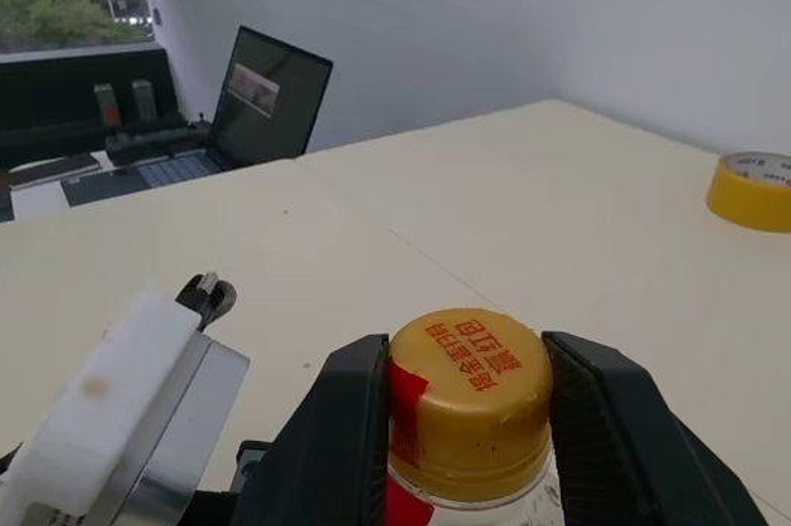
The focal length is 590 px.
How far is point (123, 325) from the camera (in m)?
0.10
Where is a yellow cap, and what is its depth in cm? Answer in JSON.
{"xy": [470, 374], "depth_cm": 8.9}
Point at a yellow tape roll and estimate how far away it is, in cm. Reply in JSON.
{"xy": [769, 192], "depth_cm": 46.7}
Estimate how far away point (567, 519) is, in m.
0.08
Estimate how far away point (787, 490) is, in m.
0.27
